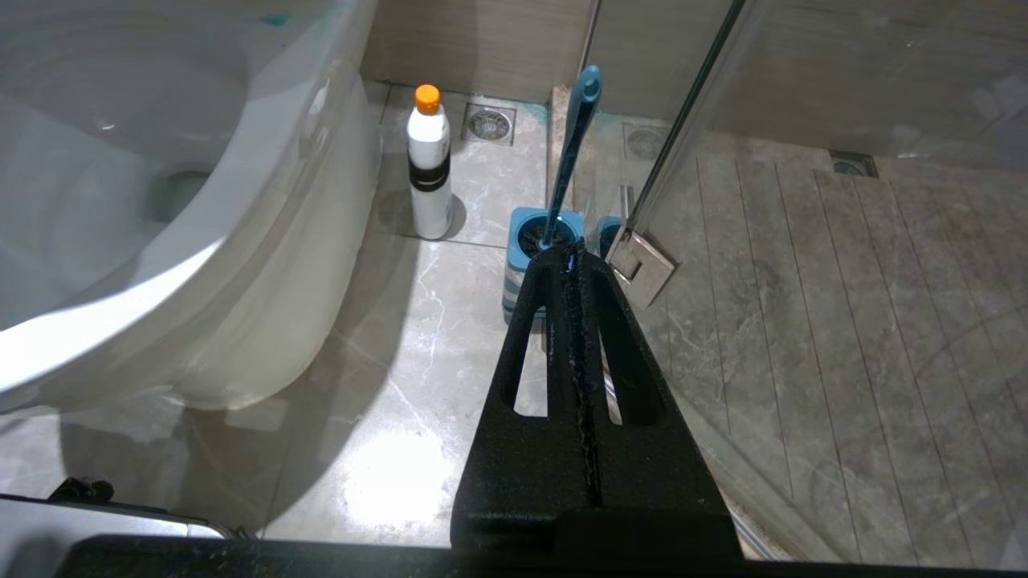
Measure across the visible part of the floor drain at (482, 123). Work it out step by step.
True size ≈ 9.6 cm
Edges: (464, 121), (512, 127)
Size in pixels = √((512 − 464)² + (127 − 121)²) = 48 px
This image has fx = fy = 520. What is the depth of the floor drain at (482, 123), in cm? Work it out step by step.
Distance = focal length × true size / size in pixels = 520 × 9.6 / 48 = 104.0 cm
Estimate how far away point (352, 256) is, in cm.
82.8
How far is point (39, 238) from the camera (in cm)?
50.2
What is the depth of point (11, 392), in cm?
32.1
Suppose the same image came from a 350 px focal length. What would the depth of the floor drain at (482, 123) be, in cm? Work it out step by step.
Distance = focal length × true size / size in pixels = 350 × 9.6 / 48 = 70.0 cm
